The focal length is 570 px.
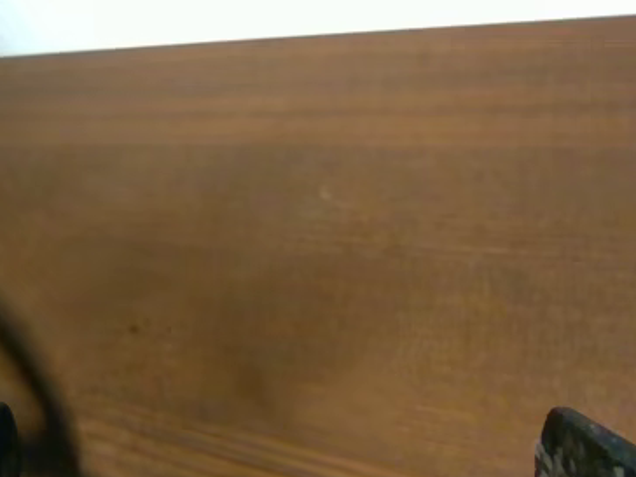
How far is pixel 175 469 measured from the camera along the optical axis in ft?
1.094

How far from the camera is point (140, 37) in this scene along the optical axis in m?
0.604

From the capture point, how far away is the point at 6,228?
491mm

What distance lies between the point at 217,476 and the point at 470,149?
289 mm

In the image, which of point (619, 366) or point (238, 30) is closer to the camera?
point (619, 366)

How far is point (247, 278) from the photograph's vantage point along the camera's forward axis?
1.330 ft

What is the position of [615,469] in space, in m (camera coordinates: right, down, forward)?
(0.041, 0.032, 0.081)

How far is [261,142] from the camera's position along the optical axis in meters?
0.486

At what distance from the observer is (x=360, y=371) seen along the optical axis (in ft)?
1.141

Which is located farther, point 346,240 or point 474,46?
point 474,46

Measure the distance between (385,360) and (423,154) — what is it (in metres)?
0.171

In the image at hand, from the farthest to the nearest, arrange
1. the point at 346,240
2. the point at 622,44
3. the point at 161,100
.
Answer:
the point at 161,100 → the point at 622,44 → the point at 346,240

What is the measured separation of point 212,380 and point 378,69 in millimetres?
307

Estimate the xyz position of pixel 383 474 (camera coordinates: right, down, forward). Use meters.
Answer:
(0.035, 0.128, 0.311)

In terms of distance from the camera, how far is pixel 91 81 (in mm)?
597

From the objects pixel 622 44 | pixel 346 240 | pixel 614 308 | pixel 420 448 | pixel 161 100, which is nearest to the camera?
pixel 420 448

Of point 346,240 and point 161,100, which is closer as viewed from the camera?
point 346,240

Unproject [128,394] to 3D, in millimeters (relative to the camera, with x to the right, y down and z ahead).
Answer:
(-126, 103, 369)

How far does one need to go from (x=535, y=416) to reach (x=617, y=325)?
74 mm

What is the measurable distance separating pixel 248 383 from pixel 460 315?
0.455 ft

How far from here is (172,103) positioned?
1.785 feet

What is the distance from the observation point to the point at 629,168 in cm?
39.6

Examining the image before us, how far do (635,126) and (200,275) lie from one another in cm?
32.9
